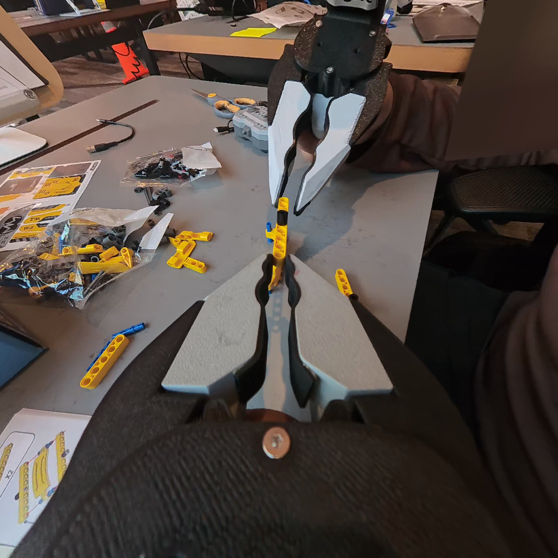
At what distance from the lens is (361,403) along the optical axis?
0.200ft

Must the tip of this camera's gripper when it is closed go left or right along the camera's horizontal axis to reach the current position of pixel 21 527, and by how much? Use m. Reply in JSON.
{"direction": "left", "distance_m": 0.136}

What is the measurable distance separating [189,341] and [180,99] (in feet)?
2.11

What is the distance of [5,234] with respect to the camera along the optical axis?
10.64 inches

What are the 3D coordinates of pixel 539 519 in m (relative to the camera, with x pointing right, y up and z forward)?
(0.186, -0.172, 0.167)

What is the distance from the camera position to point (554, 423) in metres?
0.17

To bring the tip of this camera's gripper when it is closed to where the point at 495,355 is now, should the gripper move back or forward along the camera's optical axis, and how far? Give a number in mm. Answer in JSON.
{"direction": "forward", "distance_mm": 86}

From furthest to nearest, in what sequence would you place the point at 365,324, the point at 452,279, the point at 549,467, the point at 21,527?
the point at 452,279, the point at 549,467, the point at 21,527, the point at 365,324

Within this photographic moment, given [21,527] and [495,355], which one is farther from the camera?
[495,355]

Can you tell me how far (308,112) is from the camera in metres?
0.19

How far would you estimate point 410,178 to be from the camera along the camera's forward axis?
30.9 cm

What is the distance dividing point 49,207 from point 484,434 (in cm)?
54.1

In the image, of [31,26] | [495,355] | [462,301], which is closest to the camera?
[495,355]

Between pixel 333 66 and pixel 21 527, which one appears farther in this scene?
pixel 333 66

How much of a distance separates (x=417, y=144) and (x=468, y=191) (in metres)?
0.09

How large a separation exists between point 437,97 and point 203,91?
51.5cm

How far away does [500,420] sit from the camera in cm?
20.8

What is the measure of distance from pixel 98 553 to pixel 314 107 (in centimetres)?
27.0

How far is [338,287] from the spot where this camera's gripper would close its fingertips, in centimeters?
8.2

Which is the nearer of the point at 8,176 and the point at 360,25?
the point at 360,25

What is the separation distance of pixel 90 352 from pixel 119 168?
0.30 metres

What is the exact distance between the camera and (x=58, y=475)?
13.7 cm

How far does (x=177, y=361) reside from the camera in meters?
0.07

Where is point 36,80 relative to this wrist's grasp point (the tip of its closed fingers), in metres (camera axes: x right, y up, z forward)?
(-0.365, 0.285, 0.201)

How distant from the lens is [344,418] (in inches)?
2.25

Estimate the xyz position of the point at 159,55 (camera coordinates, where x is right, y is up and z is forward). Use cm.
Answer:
(-172.5, 321.8, 337.7)

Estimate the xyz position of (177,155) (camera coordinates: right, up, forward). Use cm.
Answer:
(-14.2, 17.4, 32.8)
